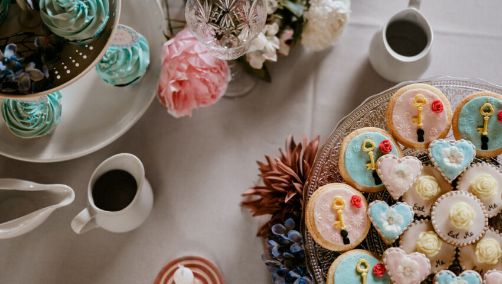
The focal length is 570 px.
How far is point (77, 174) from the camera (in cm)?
68.6
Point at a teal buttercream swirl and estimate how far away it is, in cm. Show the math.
Position in the image: (124, 63)
Opposite edges: (100, 76), (149, 49)
Apparent size = √((149 − 100)² + (76 − 49)²) = 56 px
Real size ≈ 6.1 cm
Depth = focal length × real size / apparent size = 570 × 6.1 / 56 = 62.1 cm
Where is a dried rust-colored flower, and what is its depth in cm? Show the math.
Position in the image: (282, 183)
Opposite edges: (258, 235), (317, 136)
Apparent size = √((317 − 258)² + (235 − 136)²) = 115 px
Real size ≈ 12.4 cm
Depth = focal length × real size / apparent size = 570 × 12.4 / 115 = 61.5 cm
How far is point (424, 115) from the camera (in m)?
0.57
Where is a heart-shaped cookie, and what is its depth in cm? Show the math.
Position in the image: (398, 173)
Opposite edges: (378, 176), (421, 170)
Apparent size = √((421 − 378)² + (176 − 170)²) = 43 px
Real size ≈ 4.2 cm
Depth = focal length × real size / apparent size = 570 × 4.2 / 43 = 55.7 cm
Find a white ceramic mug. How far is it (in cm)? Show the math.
Position in the image: (126, 213)
Opposite edges: (81, 233), (142, 164)
Apparent size = √((142 − 81)² + (233 − 164)²) = 92 px
Real size ≈ 9.9 cm
Depth = focal length × real size / apparent size = 570 × 9.9 / 92 = 61.3 cm
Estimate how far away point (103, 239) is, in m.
0.67
